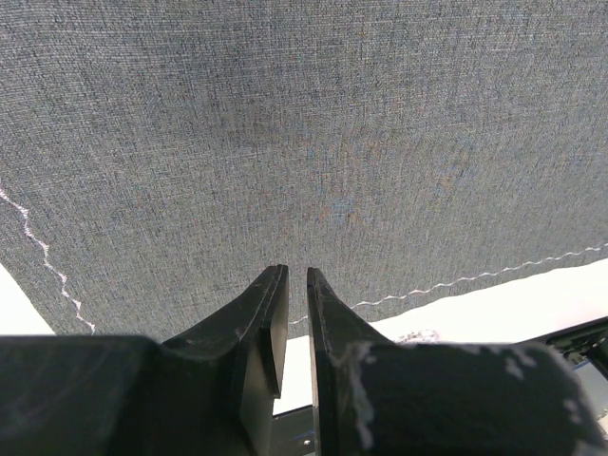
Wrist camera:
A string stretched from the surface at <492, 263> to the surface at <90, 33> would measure 31.1 cm.
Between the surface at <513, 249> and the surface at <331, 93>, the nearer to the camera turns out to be the surface at <331, 93>.
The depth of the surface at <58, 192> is 17.4 cm.
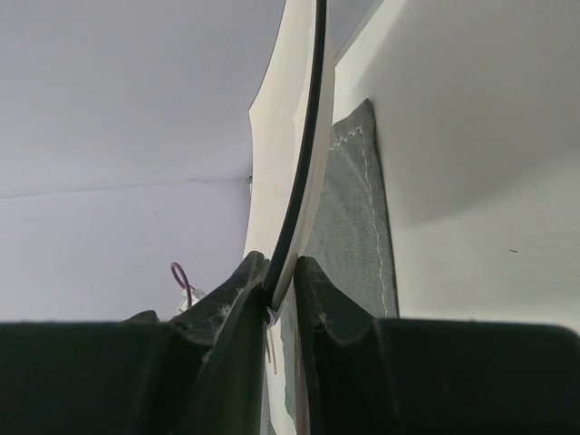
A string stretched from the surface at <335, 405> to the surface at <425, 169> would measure 23.1 cm.
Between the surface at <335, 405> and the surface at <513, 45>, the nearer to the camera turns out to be the surface at <335, 405>.
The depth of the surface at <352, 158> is 36.9 cm.
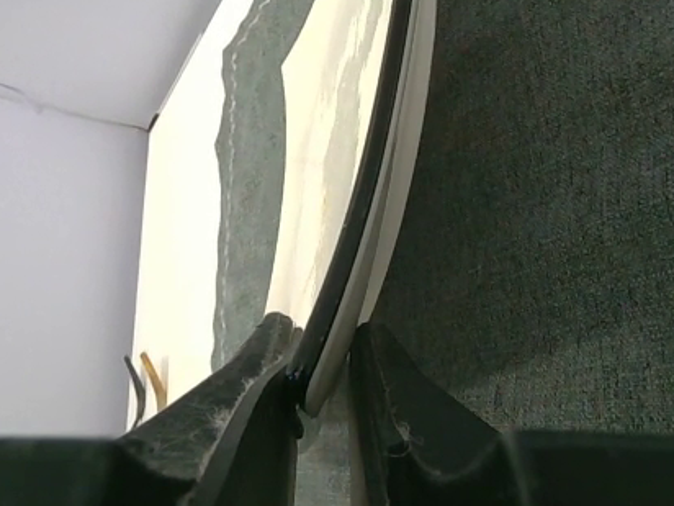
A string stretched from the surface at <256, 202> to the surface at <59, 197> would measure 43.6 cm.
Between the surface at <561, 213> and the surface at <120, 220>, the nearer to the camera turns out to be the surface at <561, 213>.
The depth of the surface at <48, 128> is 76.9 cm.
